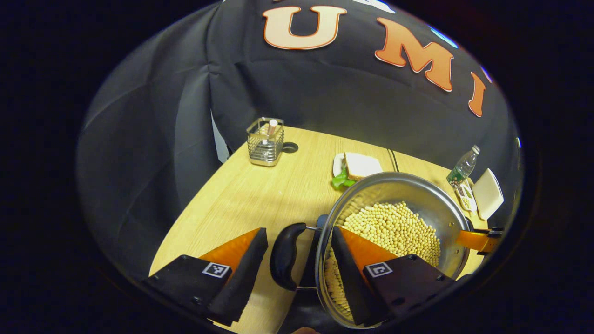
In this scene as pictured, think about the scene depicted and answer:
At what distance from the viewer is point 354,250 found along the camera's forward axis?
9.9cm

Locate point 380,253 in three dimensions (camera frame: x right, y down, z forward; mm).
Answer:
(68, 79, 87)

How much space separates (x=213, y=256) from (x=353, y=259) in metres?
0.108

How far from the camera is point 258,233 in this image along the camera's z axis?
137 millimetres

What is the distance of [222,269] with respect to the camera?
6.3 cm

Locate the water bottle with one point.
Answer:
(462, 164)

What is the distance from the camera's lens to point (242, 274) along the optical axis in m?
0.070

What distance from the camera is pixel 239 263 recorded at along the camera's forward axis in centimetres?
8.2

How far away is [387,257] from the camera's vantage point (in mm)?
79

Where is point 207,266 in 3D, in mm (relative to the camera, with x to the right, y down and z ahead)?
(-57, 72, 62)

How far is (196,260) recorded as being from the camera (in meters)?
0.064

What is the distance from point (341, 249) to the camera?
0.349 ft
